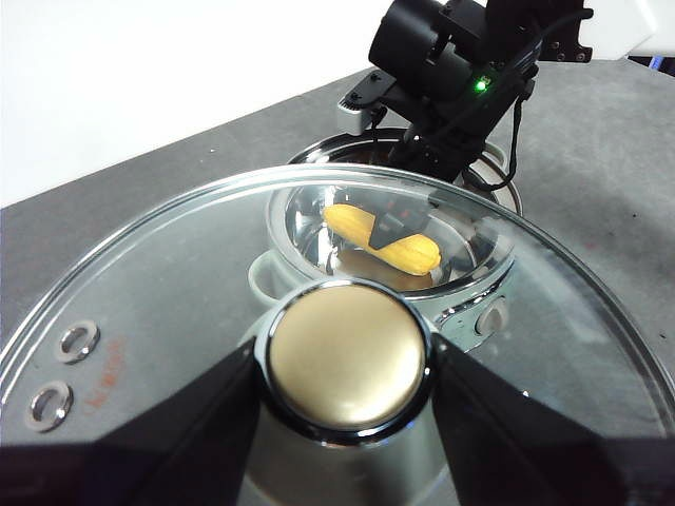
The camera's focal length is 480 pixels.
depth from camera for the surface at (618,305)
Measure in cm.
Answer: 18.3 centimeters
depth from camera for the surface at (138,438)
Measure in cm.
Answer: 7.9 centimeters
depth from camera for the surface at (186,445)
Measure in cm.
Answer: 8.0 centimeters
